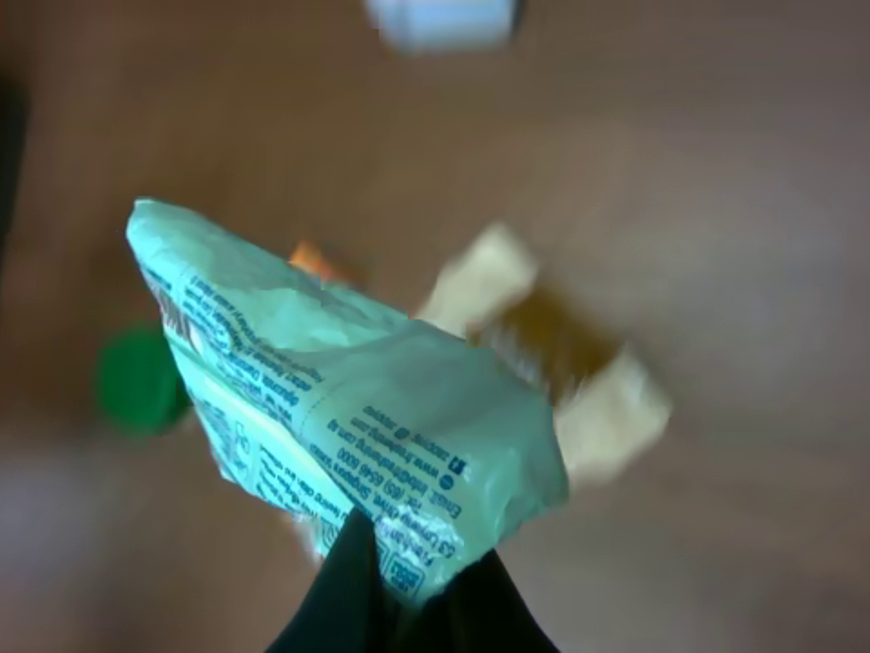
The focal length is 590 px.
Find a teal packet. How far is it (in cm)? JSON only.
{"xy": [374, 418], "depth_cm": 8.7}
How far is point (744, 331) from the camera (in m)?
0.327
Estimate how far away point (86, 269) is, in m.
0.496
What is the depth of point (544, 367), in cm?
35.0
